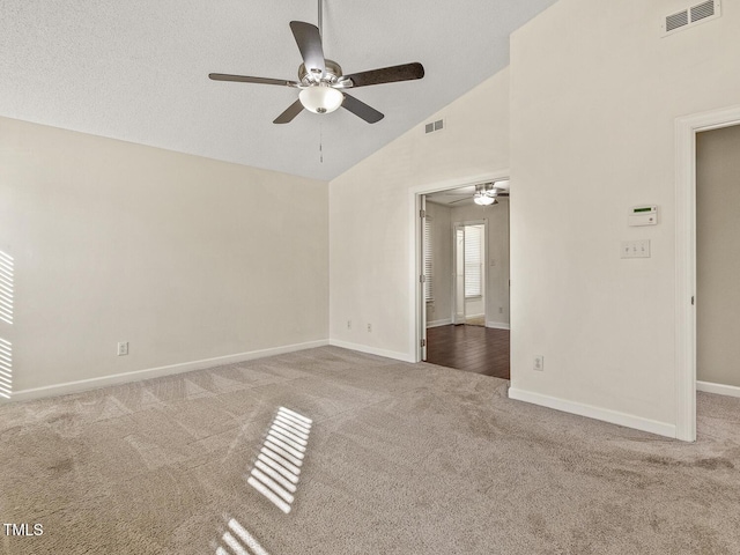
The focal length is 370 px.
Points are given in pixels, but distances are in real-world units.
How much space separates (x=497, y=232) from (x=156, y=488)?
23.3ft

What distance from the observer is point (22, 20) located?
242cm

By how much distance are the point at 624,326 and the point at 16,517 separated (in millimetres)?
3902

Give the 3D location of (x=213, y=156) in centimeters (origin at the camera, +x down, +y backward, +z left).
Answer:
(-148, -452, 192)

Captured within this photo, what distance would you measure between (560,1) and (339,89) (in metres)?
2.17

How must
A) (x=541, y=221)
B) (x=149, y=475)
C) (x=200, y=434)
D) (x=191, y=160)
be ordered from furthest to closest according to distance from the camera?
(x=191, y=160)
(x=541, y=221)
(x=200, y=434)
(x=149, y=475)

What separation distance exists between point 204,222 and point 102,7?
2365mm

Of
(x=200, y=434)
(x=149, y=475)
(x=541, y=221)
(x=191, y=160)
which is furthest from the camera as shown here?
(x=191, y=160)

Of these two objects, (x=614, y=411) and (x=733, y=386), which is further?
(x=733, y=386)

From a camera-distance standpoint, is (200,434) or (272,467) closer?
(272,467)

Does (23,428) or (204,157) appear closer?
(23,428)

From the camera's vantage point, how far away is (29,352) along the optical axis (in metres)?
3.41

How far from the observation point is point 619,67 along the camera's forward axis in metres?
2.84

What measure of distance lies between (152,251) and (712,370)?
5990 mm

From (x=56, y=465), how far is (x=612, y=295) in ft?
13.2

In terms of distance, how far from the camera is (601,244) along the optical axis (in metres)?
2.93

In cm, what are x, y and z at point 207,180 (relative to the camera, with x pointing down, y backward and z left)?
(-119, -454, 200)

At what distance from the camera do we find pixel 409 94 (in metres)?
4.00

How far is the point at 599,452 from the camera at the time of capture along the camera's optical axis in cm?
239

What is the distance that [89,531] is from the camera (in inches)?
66.9

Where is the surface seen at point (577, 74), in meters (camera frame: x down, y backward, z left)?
(-1.68, -3.04, -1.71)

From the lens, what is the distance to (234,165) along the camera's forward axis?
4773mm

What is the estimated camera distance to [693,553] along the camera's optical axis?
1542mm
